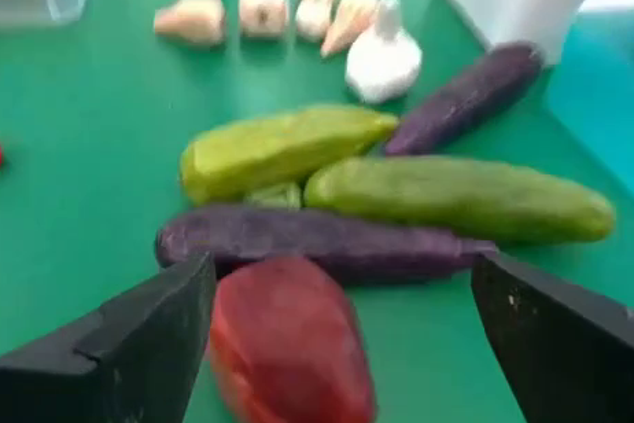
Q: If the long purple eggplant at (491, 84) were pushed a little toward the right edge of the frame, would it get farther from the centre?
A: Yes
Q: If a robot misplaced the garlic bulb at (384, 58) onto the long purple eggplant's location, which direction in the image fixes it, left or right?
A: Left
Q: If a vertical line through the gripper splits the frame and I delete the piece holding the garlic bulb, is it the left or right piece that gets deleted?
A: Right
